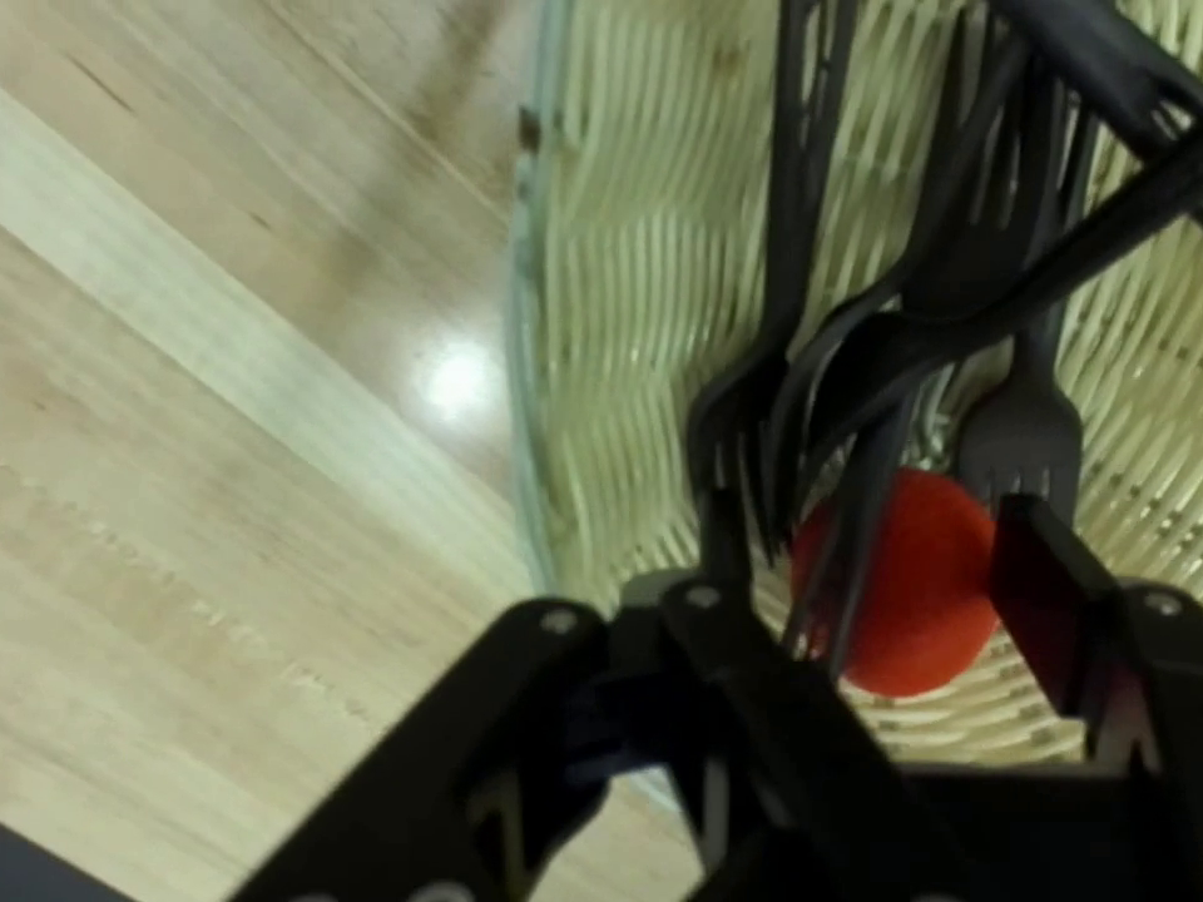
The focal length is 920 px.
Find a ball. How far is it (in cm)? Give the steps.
Pixel: (929, 589)
Opposite edges: (870, 574), (991, 605)
Apparent span = sqrt((991 - 870)^2 + (605 - 574)^2) = 125 px
Physical span ≈ 2.2 cm
Depth = focal length * physical span / apparent span = 920 * 2.2 / 125 = 16.2 cm
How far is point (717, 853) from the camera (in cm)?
10.3
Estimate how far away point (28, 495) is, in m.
0.231
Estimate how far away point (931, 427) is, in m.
0.202
